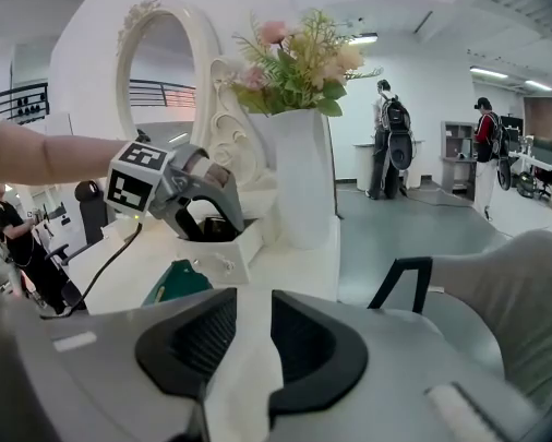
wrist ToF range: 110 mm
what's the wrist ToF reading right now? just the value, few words 110 mm
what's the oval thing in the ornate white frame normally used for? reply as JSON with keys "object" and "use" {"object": "mirror", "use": "looking at your reflection, e.g. while grooming or doing makeup"}
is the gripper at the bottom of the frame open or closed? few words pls open, gap between jaws
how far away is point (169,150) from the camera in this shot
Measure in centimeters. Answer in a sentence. The distance between the lens and point (169,150) is 18.5 cm.
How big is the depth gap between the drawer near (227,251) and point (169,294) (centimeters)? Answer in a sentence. Seen from the camera, the drawer near (227,251) lies further off than point (169,294) by about 8.0 cm.
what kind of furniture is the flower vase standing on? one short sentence It's standing on a white vanity table with an ornate mirror.
